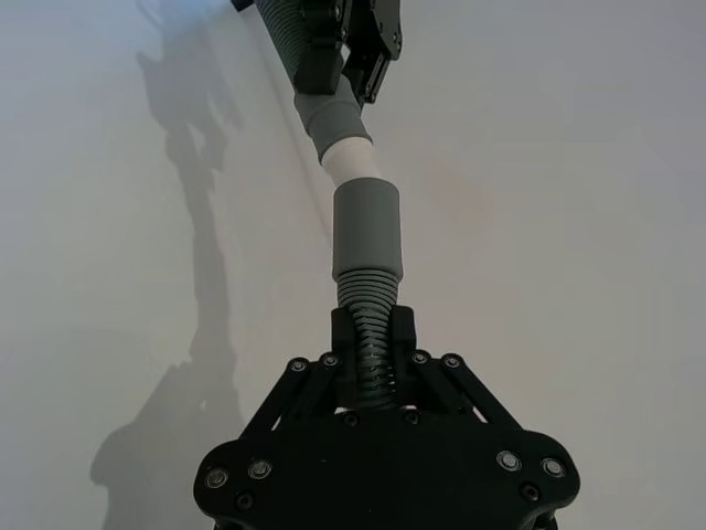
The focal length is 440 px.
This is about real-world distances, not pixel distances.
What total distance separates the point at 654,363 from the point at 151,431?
1.460 ft

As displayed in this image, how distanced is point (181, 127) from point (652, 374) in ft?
1.540

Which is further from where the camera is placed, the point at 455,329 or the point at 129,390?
the point at 455,329

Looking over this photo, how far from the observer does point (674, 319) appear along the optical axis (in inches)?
16.81

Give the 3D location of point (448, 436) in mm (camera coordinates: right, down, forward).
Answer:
(25, 46, 115)

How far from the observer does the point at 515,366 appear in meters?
0.467

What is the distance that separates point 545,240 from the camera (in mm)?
487

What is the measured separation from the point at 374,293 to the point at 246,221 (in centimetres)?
18.3

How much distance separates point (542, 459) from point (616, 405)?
386 mm

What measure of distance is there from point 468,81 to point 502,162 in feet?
0.426

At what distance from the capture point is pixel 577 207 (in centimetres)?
48.9

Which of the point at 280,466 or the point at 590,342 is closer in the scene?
the point at 280,466

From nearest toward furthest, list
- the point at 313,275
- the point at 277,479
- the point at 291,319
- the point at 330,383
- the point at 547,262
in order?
the point at 277,479 → the point at 330,383 → the point at 291,319 → the point at 313,275 → the point at 547,262

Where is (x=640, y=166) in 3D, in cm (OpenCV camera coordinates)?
(32.2, -11.1, 48.4)

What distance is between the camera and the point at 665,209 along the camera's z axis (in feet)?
1.520

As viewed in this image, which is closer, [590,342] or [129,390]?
[129,390]

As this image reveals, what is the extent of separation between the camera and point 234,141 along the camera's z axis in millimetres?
359

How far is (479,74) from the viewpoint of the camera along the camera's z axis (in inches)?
22.44

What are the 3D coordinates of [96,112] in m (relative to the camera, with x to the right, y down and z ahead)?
(-0.141, -0.083, 0.235)

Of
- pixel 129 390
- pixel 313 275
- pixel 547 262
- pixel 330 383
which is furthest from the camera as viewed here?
pixel 547 262

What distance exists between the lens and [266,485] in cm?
10.1

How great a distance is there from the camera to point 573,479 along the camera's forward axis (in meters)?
0.103

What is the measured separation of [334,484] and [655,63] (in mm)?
640
